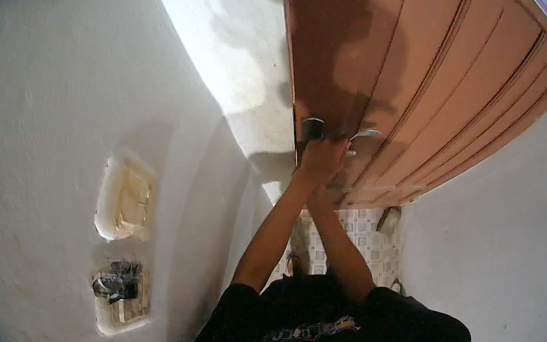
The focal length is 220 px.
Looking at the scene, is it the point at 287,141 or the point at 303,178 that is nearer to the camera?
the point at 303,178

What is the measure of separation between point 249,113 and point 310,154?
15.9cm

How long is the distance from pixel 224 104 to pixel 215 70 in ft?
0.28

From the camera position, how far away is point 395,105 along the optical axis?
40.7cm

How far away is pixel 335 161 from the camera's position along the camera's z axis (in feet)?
1.49

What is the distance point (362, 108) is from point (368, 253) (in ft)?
3.95

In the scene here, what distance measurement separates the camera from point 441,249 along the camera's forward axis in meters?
0.78

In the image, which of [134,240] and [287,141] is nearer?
[134,240]

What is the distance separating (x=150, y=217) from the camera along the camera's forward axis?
194mm

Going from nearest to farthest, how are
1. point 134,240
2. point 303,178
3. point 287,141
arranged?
1. point 134,240
2. point 303,178
3. point 287,141

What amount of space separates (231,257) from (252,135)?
0.29 m

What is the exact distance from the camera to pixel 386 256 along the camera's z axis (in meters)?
1.24

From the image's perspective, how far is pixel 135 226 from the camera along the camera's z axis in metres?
0.17

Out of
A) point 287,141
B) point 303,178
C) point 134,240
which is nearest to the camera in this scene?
point 134,240

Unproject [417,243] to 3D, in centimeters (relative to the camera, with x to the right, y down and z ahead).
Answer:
(83.5, 42.0, 99.0)

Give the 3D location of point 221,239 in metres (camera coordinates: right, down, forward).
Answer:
(-0.111, 0.144, 0.431)

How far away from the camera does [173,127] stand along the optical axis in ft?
0.80

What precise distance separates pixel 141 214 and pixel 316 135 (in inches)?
17.25

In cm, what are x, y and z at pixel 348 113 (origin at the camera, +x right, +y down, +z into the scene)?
(16.7, -12.8, 44.9)

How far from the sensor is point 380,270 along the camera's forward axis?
1216 mm

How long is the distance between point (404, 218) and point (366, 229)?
0.28 metres

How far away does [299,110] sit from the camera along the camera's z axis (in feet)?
1.46
